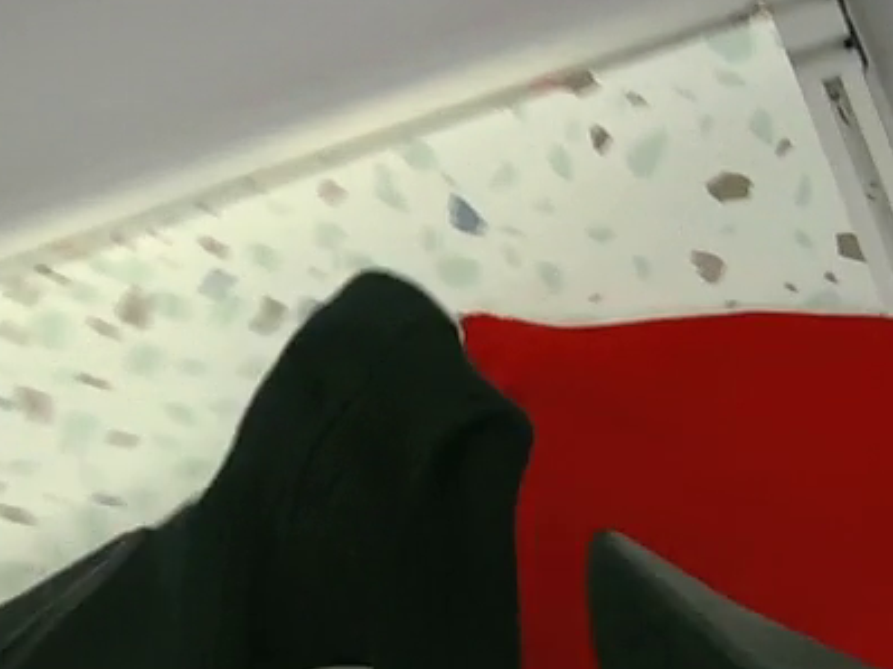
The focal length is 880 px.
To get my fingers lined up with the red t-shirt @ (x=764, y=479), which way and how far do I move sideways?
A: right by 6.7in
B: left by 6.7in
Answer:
A
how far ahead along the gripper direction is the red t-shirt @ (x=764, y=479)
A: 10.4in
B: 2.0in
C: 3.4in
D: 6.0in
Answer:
D
